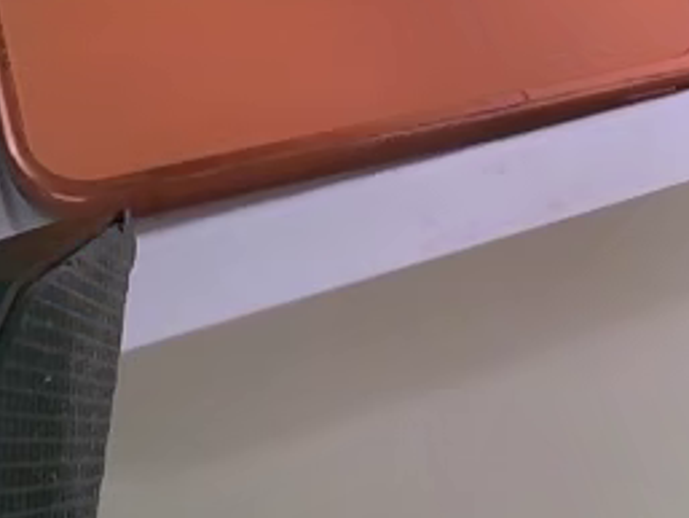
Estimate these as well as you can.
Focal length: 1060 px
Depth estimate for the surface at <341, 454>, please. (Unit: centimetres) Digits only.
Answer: 16.6
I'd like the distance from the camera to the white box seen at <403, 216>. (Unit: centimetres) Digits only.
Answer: 14.9
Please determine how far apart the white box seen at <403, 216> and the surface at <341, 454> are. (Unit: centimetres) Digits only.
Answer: 4.1
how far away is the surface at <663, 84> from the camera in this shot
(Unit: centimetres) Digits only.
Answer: 15.2
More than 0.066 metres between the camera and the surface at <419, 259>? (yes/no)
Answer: Yes.
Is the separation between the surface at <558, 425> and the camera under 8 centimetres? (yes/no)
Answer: No.
